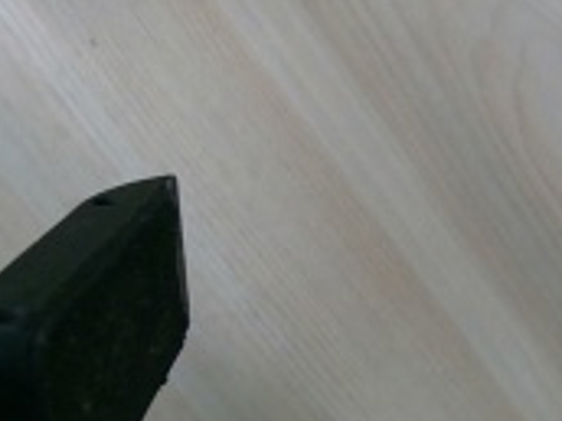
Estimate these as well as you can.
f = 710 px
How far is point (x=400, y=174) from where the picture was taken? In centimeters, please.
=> 21.1 centimeters
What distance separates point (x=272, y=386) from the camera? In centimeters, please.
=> 22.8 centimeters
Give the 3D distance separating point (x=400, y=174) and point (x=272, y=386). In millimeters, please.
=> 77 millimeters
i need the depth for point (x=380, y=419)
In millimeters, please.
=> 226 millimeters
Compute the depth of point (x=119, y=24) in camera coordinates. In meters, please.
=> 0.213 meters
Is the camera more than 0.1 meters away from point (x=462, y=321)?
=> yes
